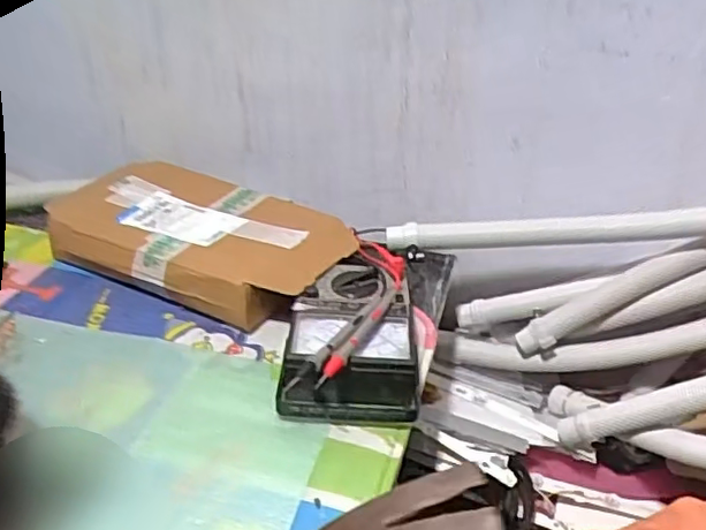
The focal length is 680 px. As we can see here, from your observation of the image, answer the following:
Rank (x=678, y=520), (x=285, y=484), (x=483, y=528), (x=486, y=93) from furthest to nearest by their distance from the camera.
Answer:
(x=486, y=93)
(x=285, y=484)
(x=678, y=520)
(x=483, y=528)

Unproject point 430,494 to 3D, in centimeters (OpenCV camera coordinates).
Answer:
(2.7, 8.0, 23.6)

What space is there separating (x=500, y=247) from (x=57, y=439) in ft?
1.631

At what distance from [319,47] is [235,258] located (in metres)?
0.276

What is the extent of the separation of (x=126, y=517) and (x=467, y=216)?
0.536m

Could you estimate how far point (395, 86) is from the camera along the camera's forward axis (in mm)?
798

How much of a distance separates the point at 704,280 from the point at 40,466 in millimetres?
673

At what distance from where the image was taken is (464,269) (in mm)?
846

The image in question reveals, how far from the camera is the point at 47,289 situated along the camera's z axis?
70.4 centimetres

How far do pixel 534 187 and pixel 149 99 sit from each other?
0.484 meters

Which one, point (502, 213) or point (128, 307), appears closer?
point (128, 307)

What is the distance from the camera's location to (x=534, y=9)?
72.5 centimetres

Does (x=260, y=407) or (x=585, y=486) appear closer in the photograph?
(x=260, y=407)

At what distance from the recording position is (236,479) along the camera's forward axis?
51.1 centimetres

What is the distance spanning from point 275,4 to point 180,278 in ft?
1.096

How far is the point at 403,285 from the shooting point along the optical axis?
0.673 m

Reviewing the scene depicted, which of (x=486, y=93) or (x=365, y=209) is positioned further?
(x=365, y=209)

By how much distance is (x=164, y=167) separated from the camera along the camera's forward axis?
2.797ft

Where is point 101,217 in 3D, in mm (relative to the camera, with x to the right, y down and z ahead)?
(-273, -52, 740)

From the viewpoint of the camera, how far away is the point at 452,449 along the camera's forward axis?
0.729 meters

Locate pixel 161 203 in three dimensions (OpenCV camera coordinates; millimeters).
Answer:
(-214, -69, 761)

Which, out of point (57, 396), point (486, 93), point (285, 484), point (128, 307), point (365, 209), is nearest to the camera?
point (285, 484)

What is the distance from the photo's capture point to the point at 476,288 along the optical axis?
0.889 metres
